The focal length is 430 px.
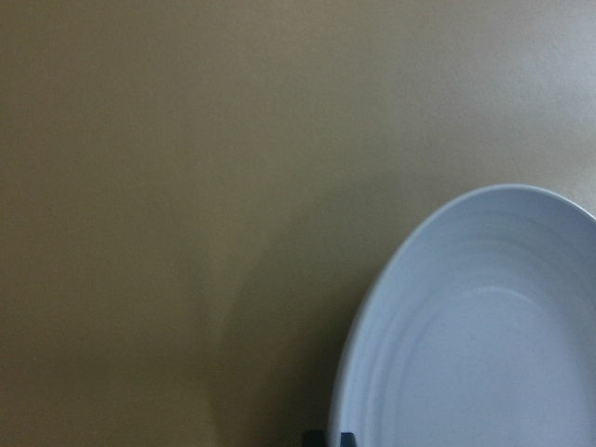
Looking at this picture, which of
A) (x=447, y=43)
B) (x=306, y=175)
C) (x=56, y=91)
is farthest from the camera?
(x=447, y=43)

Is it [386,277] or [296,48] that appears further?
[296,48]

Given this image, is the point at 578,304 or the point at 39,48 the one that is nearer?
the point at 39,48

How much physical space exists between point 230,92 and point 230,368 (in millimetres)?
123

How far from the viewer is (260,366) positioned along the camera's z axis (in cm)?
18.3

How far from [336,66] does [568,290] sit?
17.0cm

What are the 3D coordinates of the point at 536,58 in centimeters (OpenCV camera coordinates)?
(16.0, -11.3, 29.0)

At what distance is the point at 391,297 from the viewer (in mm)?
184

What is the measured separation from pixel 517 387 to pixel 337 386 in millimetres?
102

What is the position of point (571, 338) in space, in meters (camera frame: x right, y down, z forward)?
(0.146, 0.060, 0.231)

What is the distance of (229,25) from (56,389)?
0.173m

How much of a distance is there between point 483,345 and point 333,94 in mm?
146

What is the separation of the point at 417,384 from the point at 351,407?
38 mm

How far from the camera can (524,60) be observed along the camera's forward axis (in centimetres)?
28.5

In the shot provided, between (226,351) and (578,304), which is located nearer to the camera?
(226,351)

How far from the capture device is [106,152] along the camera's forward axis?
0.580 feet

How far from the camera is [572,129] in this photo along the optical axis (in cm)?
29.0

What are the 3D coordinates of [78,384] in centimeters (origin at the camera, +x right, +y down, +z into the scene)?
(-8.0, 5.8, 15.8)

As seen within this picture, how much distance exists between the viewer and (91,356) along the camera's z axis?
0.161 m

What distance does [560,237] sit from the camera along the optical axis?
22.0 cm

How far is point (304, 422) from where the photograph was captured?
186mm

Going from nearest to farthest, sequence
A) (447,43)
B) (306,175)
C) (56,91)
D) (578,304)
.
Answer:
(56,91)
(306,175)
(578,304)
(447,43)

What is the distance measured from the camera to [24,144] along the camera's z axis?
0.545 feet
